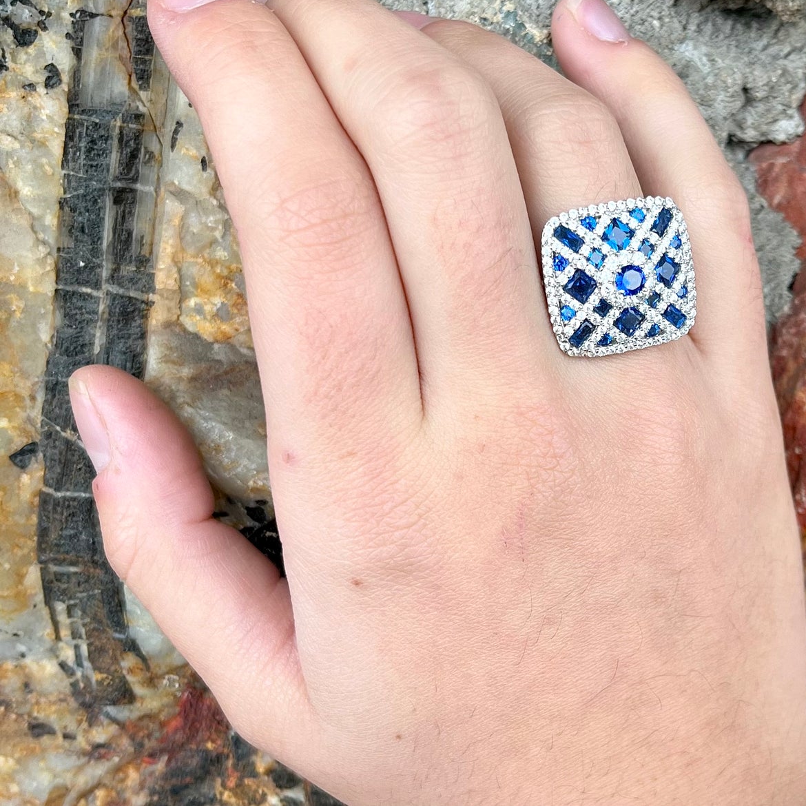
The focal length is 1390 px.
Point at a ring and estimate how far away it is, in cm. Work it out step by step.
Pixel: (618, 275)
Edge pixels: (565, 351), (672, 202)
Apparent size = √((672 − 565)² + (351 − 202)²) = 183 px
Real size ≈ 2.8 cm
Depth = focal length × real size / apparent size = 1390 × 2.8 / 183 = 21.3 cm
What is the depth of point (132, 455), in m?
0.22
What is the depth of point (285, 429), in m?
0.20
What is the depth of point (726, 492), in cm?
22.8
